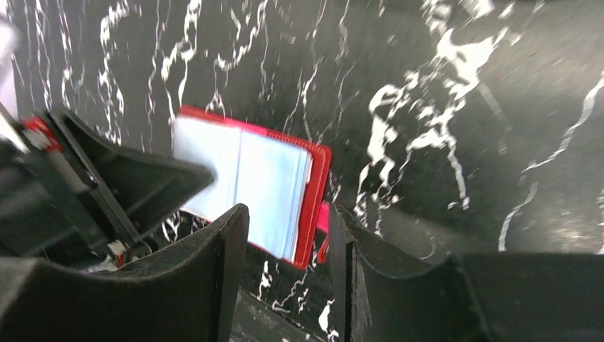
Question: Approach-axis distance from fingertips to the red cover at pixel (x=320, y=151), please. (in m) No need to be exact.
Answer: 0.08 m.

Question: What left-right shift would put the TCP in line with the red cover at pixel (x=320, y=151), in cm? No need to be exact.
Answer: 2 cm right.

